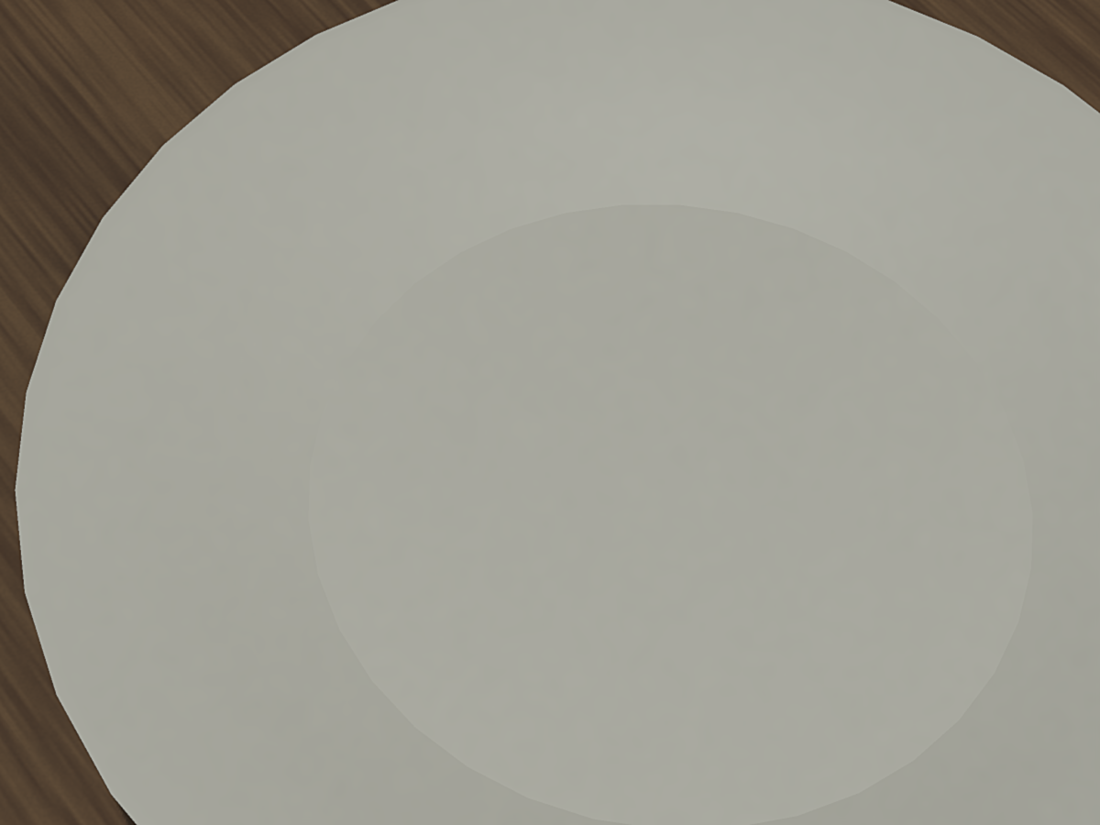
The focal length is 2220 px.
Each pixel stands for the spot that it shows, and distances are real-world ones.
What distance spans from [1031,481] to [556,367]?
93mm

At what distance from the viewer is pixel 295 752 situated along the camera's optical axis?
1.235 ft

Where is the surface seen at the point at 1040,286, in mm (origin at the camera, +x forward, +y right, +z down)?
(438, 97, -25)

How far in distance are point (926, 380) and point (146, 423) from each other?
0.150 m

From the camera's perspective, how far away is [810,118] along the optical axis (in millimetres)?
457

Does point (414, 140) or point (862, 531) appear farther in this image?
point (414, 140)

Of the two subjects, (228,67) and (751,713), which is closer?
(751,713)

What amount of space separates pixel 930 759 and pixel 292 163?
0.169 metres

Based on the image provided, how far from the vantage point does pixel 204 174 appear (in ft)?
1.419

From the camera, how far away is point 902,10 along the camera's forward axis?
46.0 cm

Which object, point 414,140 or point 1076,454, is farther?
point 414,140

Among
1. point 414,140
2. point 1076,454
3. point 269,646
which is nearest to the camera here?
point 269,646

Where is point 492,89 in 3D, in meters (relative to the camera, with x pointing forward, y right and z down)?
(0.455, -0.012, -0.066)

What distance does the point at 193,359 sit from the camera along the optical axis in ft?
1.368

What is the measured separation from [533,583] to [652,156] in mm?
101

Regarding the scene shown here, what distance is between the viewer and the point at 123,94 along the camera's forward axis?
18.45 inches

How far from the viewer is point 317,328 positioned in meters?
0.430

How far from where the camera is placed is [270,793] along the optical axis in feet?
1.208

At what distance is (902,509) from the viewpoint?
1.364ft

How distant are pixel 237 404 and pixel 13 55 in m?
0.109

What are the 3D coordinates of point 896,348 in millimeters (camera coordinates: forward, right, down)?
(436, 68, -13)

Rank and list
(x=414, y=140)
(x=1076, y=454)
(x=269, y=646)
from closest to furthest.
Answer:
(x=269, y=646)
(x=1076, y=454)
(x=414, y=140)
